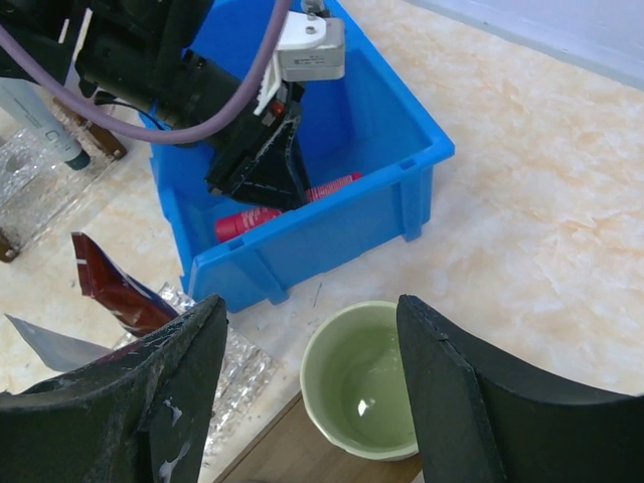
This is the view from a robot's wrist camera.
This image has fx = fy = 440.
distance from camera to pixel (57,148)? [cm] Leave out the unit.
48.9
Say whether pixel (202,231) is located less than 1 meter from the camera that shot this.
yes
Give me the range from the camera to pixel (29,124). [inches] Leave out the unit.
18.2
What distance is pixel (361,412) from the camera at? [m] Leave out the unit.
0.327
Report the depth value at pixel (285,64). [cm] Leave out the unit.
28.3
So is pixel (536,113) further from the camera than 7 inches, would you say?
yes
